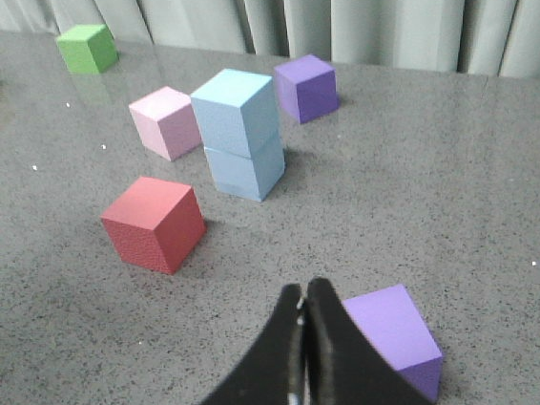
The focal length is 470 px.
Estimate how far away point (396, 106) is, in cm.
63.8
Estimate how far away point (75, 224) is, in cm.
51.5
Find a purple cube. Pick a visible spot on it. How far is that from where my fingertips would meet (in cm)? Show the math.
Where the fingertips would meet: pixel (314, 317), depth ≈ 11.7 cm
Purple cube: pixel (396, 333), depth ≈ 30.7 cm
Forward = object depth − fingertip depth = 30.7 − 11.7 = 19.0 cm
Right of the fingertips ≈ 5.8 cm
Down from the fingertips ≈ 6.2 cm
Distance = √(forward² + right² + down²) = √(19.0² + 5.8² + 6.2²) = 20.8 cm
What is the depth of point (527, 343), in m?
0.358
